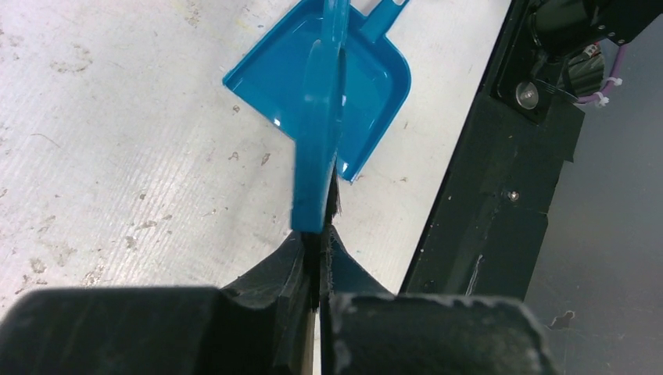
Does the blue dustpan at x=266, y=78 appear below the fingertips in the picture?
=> no
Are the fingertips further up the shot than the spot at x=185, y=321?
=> yes
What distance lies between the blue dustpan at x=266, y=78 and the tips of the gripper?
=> ~16.8 centimetres
